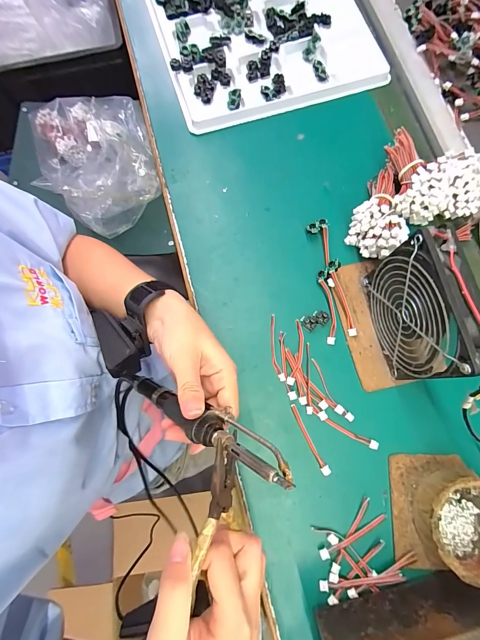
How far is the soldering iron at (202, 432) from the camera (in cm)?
23.0
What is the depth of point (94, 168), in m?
0.58
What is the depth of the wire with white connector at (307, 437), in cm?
31.6
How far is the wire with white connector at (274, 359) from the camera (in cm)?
33.8
